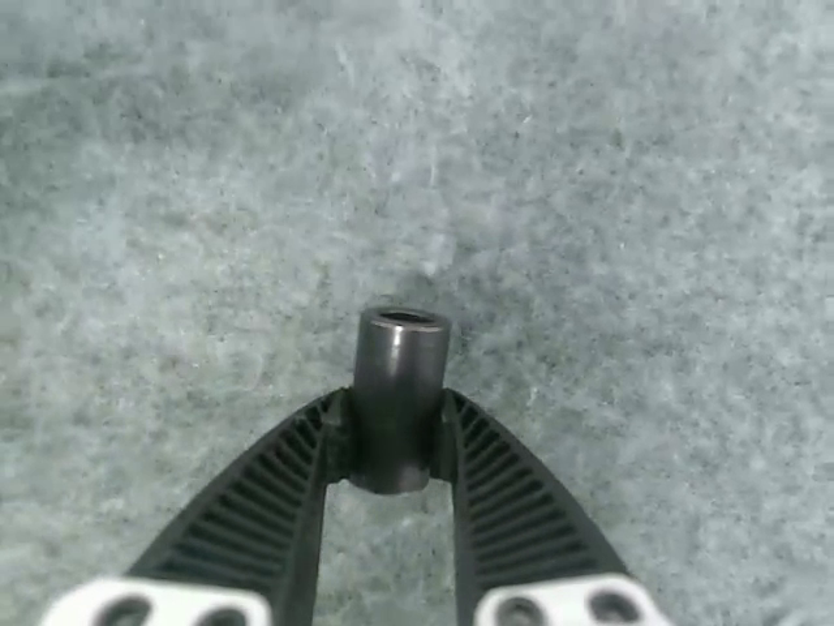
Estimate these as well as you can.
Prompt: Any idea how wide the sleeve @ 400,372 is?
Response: 0.019 metres

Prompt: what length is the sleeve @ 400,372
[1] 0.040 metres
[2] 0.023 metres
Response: [1]

